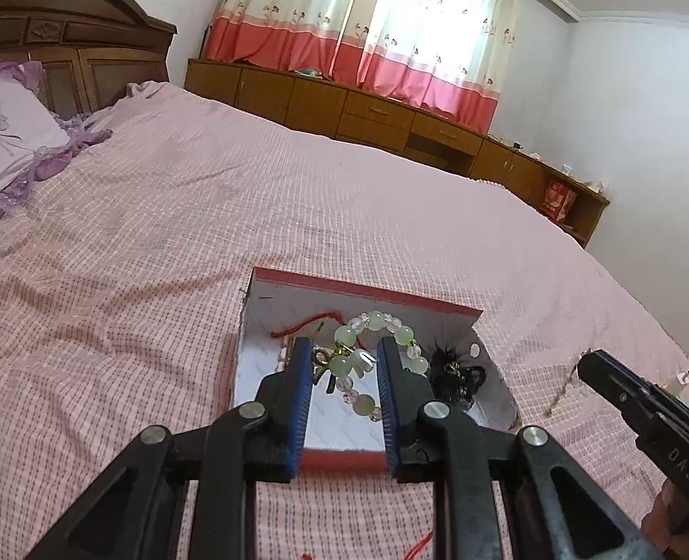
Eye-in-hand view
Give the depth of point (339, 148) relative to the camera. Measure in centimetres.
111.6
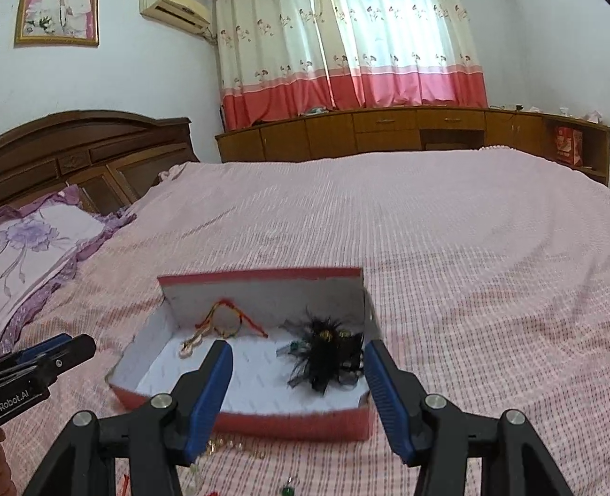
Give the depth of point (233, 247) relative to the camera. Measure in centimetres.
59.2
